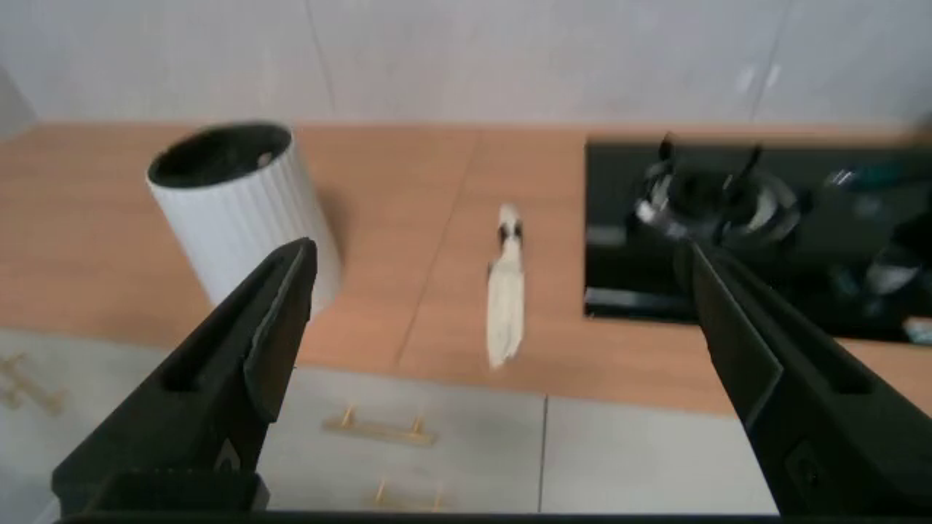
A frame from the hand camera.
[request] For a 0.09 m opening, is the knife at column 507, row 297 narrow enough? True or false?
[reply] true
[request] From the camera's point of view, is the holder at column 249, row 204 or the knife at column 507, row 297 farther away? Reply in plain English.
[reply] For the knife at column 507, row 297 versus the holder at column 249, row 204, the deeper object is the knife.
